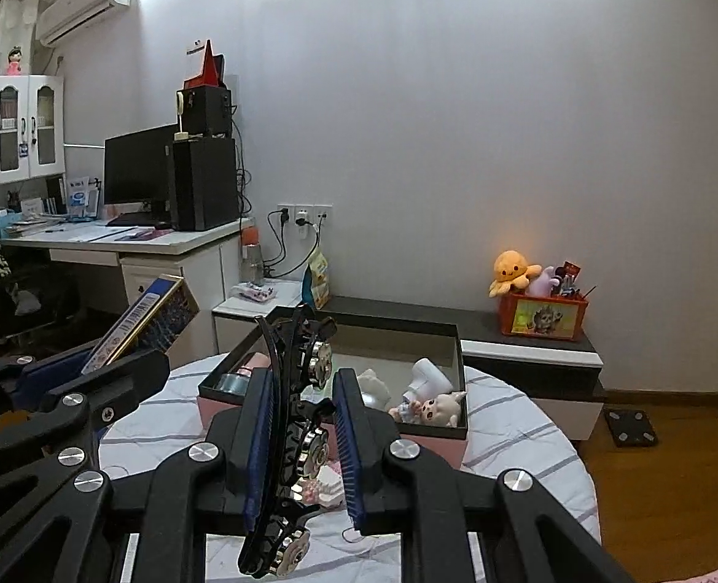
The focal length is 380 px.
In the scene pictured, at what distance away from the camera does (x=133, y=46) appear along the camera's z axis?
1458 millimetres

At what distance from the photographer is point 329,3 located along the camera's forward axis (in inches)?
48.80

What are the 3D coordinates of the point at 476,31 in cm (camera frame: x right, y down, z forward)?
(50.0, -99.2, 117.0)

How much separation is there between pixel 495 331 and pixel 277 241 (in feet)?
3.198

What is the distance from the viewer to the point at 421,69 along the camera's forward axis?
49.96 inches

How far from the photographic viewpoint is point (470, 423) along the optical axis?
40.6 centimetres

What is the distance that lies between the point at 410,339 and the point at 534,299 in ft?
2.940

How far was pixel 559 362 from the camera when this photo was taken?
1129 millimetres

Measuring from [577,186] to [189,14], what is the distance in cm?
191.6

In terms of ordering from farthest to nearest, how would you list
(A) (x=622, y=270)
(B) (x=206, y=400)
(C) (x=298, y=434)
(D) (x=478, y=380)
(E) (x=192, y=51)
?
(A) (x=622, y=270) → (E) (x=192, y=51) → (D) (x=478, y=380) → (B) (x=206, y=400) → (C) (x=298, y=434)

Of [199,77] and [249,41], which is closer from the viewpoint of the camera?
[199,77]

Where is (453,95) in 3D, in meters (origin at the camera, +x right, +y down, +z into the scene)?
(0.384, -0.736, 1.278)

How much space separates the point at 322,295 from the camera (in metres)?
1.529

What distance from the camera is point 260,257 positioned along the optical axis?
5.198 feet

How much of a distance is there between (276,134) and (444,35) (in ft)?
2.677

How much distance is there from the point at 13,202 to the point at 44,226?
1.069ft

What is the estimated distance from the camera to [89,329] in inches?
74.66

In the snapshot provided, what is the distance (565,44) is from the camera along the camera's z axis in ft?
3.603

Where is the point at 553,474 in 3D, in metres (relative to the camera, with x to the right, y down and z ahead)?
(0.205, 0.183, 0.318)

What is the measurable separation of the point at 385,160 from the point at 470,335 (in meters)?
0.729

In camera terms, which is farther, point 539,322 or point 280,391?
point 539,322

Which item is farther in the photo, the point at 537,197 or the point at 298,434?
the point at 537,197

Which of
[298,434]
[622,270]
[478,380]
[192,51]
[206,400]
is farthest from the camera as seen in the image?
[622,270]
